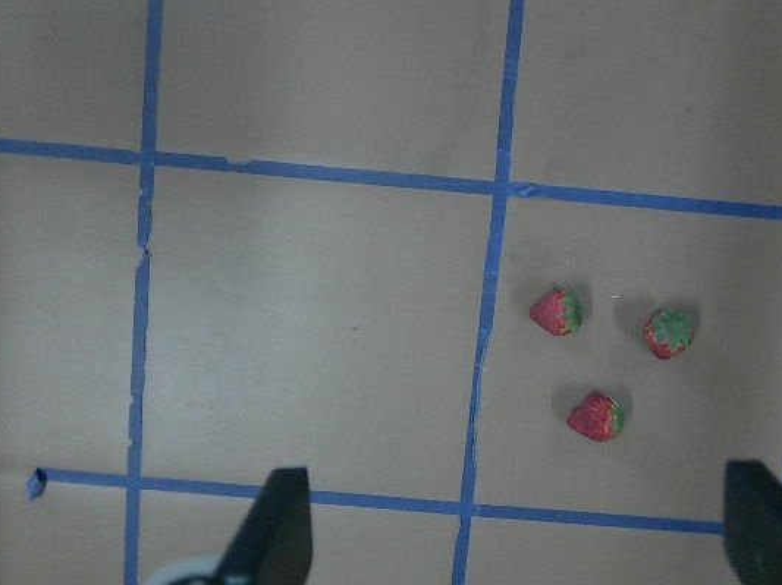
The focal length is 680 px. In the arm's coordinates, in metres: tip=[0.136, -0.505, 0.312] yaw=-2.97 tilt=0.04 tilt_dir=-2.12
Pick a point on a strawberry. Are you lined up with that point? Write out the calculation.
Strawberry: at (555, 313)
Going straight down, the gripper lands at: (471, 284)
Gap right in the picture ≈ 0.055 m
Gap up in the picture ≈ -0.017 m
Picture right, in the arm's axes = (cos(yaw), sin(yaw)) = (cos(-2.97), sin(-2.97)) = (-0.985, -0.171)
Picture up, in the arm's axes = (-sin(yaw), cos(yaw)) = (0.171, -0.985)
Move = gap right · picture right + gap up · picture up = 0.055 · (-0.985, -0.171) + (-0.017) · (0.171, -0.985) = (-0.057, 0.007) m
Target = tip + move = (0.136, -0.505) + (-0.057, 0.007) = (0.079, -0.498) m
Length of the move = √((-0.057)² + 0.007²) = 0.057 m
Lined up (within 0.02 m)? 0.057 ≥ 0.02, so no
